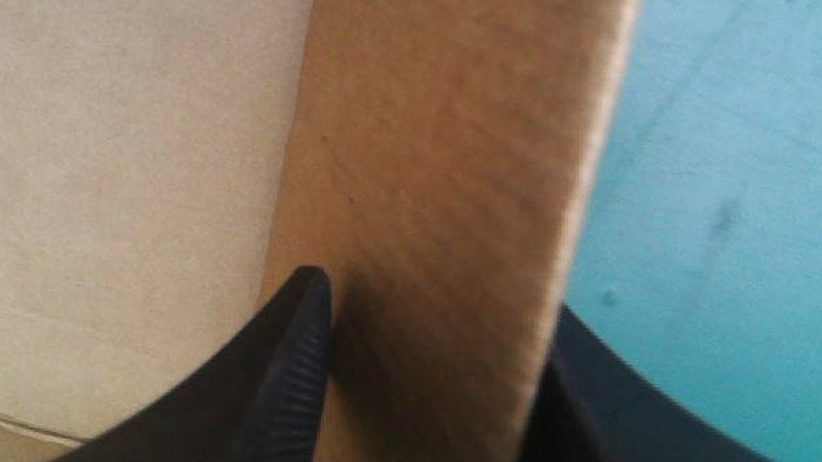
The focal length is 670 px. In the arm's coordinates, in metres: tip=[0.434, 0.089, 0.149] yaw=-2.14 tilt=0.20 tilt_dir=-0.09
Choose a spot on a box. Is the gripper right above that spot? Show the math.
Box: pixel (262, 60)
Going straight down, the gripper lands at: (415, 316)
Gap right in the picture ~ -0.045 m
Gap up in the picture ~ 0.041 m
Picture right, in the arm's axes = (cos(yaw), sin(yaw)) = (cos(-2.14), sin(-2.14)) = (-0.539, -0.842)
Picture up, in the arm's axes = (-sin(yaw), cos(yaw)) = (0.842, -0.539)
Move = gap right * picture right + gap up * picture up = -0.045 * (-0.539, -0.842) + 0.041 * (0.842, -0.539) = (0.059, 0.016) m
Goal = tip + move = (0.434, 0.089) + (0.059, 0.016) = (0.493, 0.105) m
Length of the move = sqrt(0.059**2 + 0.016**2) = 0.061 m
Lined up (within 0.02 m)? 0.061 >= 0.02, so no
